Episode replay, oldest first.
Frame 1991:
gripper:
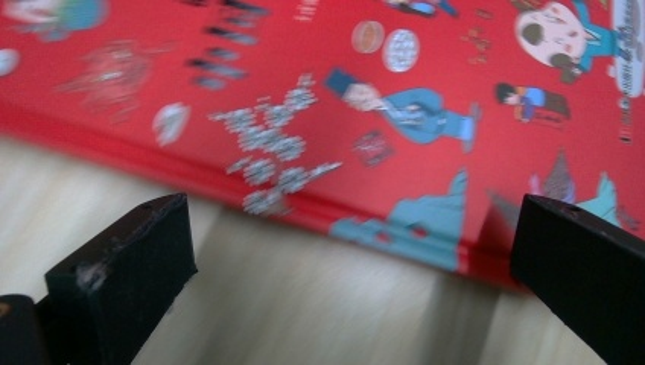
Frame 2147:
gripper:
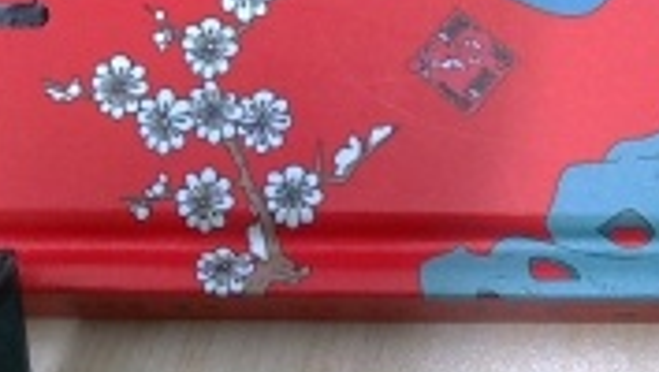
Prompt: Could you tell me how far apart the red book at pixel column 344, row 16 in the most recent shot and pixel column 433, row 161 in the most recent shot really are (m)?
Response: approximately 0.019 meters

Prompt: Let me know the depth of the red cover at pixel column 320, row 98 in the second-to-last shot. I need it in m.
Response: approximately 0.106 meters

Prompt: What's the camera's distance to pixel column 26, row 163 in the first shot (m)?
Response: approximately 0.103 meters

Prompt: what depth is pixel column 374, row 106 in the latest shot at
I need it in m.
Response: approximately 0.087 meters

